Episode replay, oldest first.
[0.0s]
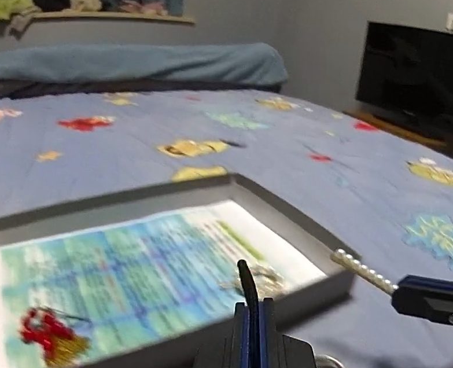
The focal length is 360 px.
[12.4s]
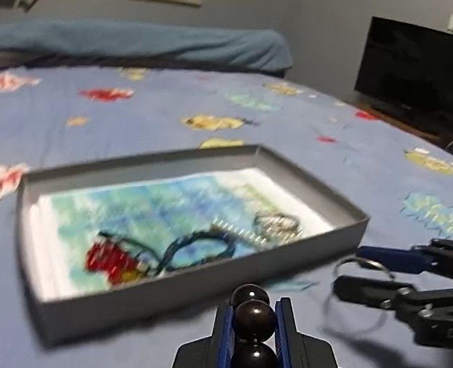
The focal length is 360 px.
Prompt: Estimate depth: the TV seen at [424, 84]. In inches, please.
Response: The camera is 57.1 inches from the TV seen at [424, 84].

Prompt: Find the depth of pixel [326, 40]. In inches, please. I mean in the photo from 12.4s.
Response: The depth is 85.9 inches.

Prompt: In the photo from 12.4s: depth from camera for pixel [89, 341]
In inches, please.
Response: Close to 7.8 inches.

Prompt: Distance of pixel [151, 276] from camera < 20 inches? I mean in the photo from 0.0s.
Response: yes

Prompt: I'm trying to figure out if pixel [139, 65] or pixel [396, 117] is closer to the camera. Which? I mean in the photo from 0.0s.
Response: Looks like pixel [139, 65].

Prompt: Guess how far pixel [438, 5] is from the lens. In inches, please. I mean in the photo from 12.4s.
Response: 58.1 inches, roughly.

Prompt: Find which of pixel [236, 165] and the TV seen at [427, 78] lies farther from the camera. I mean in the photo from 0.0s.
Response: The TV seen at [427, 78] sits farther back.

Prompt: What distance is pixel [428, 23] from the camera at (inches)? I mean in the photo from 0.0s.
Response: Pixel [428, 23] sits about 58.4 inches away.

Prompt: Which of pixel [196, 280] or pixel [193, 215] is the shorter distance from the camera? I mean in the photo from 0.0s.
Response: Pixel [196, 280], by the look of it.

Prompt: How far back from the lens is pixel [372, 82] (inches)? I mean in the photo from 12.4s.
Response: Somewhere near 67.2 inches.

